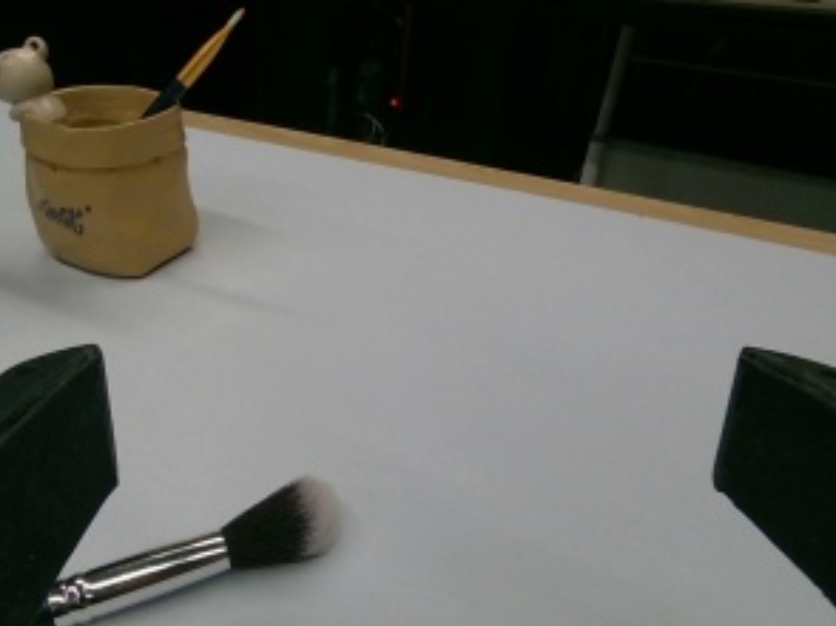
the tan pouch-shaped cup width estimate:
79 millimetres
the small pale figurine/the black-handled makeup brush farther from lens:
the small pale figurine
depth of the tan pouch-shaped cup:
281 millimetres
